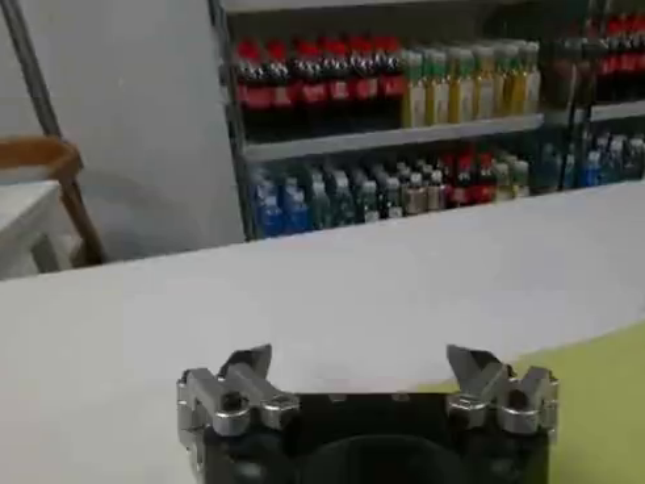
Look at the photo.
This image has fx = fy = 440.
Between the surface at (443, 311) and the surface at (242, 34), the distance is one hundred twenty-seven centimetres.
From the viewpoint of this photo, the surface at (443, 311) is thirty-four centimetres away.
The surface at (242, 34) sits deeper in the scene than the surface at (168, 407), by one hundred seven centimetres.
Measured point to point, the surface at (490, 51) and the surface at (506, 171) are thirty-five centimetres apart.
